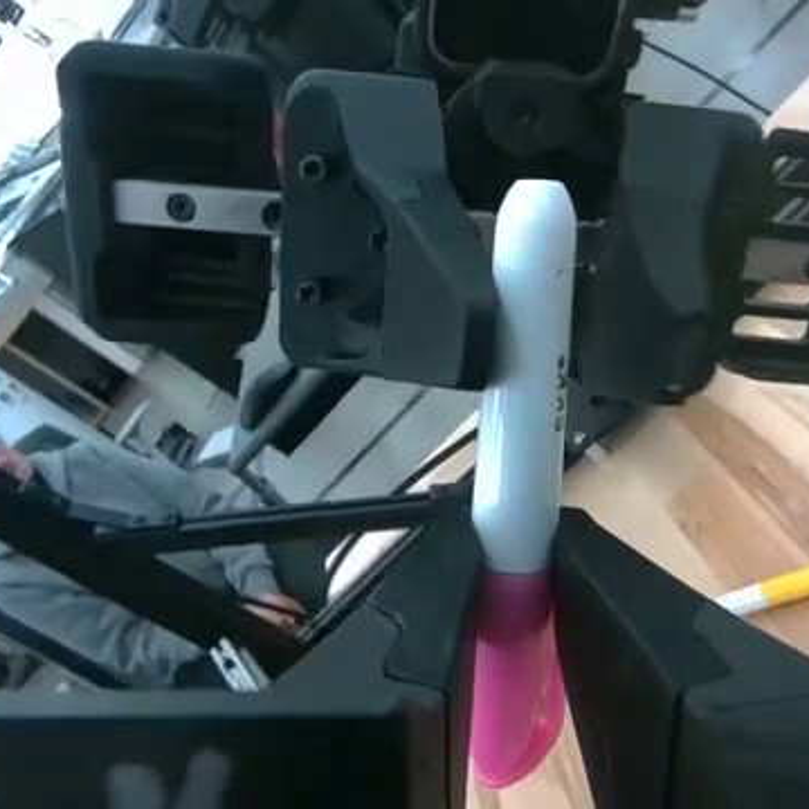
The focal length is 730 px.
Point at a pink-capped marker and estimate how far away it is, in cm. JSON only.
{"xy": [520, 697], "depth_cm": 9.9}
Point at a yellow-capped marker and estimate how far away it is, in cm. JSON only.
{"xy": [805, 583], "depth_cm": 35.1}
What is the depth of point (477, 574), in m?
0.09
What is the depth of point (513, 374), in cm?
9.1
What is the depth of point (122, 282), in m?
0.17
